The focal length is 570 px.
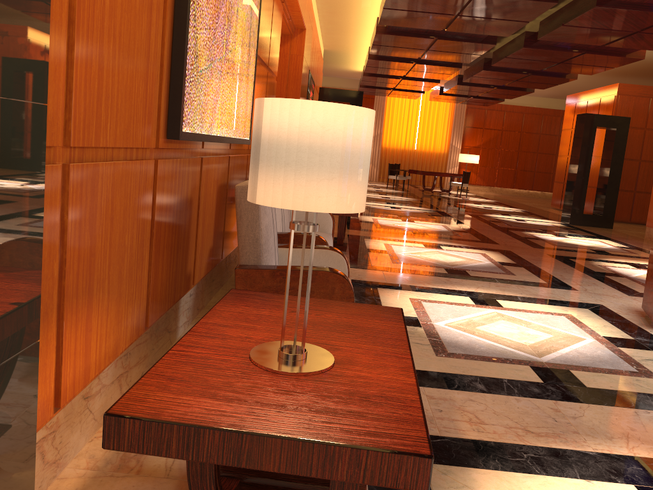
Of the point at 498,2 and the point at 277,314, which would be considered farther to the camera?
the point at 498,2

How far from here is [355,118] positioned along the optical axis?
1.45 meters

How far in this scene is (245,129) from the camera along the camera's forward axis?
4.24m

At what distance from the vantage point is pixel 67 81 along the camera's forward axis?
5.28ft

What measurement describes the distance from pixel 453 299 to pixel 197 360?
139 inches

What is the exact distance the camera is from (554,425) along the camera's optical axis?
2.60 meters

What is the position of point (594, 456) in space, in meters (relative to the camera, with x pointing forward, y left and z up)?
(2.35, -1.11, -0.97)

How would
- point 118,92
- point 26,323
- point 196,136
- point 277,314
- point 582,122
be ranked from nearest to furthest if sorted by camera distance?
point 26,323 < point 118,92 < point 277,314 < point 196,136 < point 582,122

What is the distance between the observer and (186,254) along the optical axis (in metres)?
3.07

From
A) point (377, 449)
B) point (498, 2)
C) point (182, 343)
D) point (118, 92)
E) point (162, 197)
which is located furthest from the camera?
point (498, 2)

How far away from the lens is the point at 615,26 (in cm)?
806

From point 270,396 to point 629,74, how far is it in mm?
18268

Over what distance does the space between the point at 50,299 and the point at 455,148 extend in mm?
23372

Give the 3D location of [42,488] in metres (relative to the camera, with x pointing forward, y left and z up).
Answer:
(1.77, 0.89, -0.83)

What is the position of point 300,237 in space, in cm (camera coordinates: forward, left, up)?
(367, 17, -10)

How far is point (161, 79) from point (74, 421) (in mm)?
1375

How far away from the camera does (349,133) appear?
145 cm

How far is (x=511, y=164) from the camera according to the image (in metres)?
24.1

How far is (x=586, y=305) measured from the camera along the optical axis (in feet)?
16.6

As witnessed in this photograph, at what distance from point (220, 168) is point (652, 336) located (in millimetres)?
3413

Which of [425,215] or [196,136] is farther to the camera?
[425,215]

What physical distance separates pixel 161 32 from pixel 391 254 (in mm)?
4728

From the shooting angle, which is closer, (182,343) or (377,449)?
(377,449)
